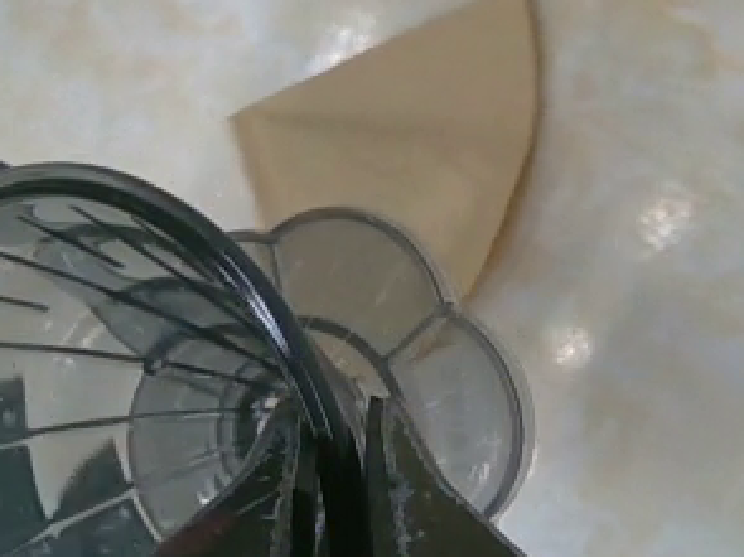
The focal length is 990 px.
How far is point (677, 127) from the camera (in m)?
0.303
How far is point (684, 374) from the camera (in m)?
0.303
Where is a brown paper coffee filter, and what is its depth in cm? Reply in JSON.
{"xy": [412, 132], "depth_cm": 33.5}
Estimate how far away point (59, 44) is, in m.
0.397
